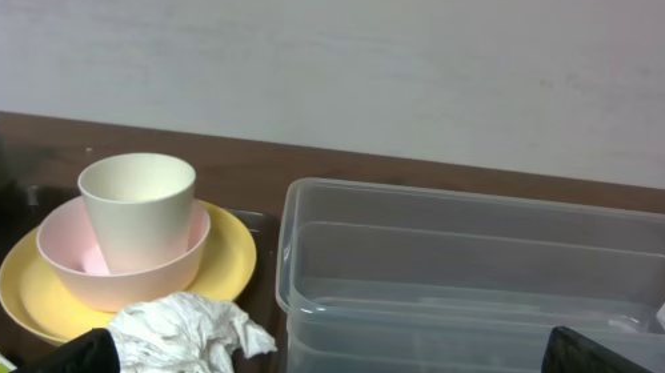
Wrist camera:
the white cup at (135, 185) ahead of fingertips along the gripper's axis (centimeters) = 22.7
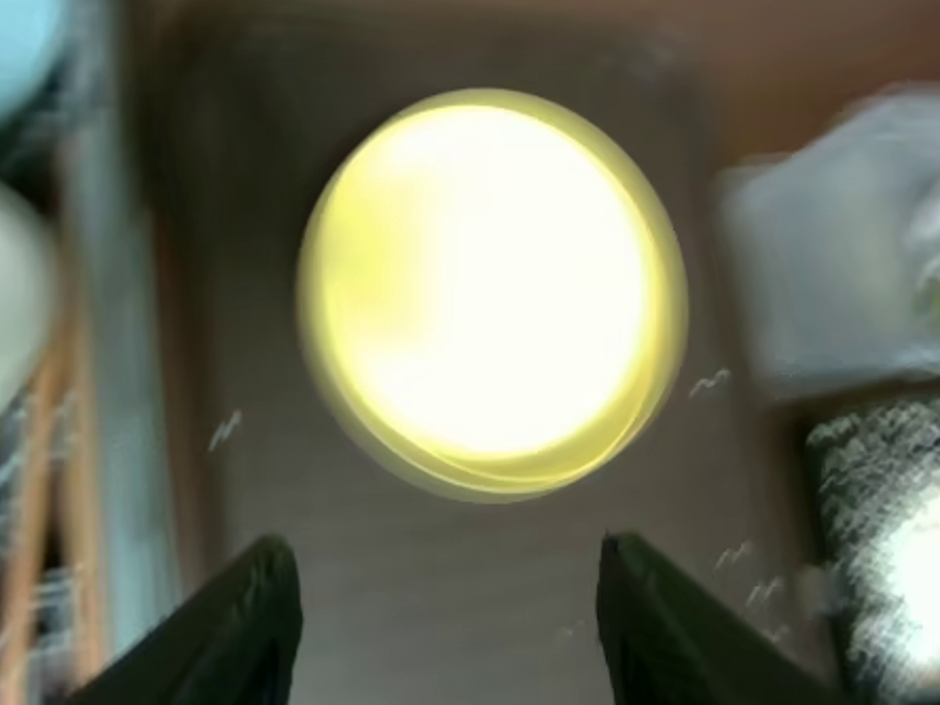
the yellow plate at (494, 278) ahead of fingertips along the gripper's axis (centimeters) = 25.0
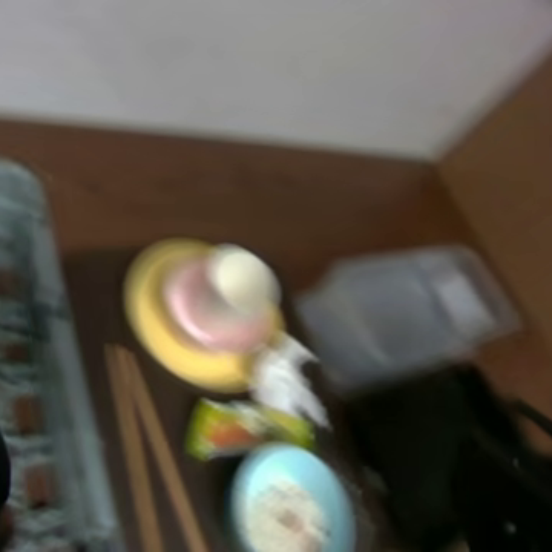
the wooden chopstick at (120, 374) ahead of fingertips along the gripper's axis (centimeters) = 33.8
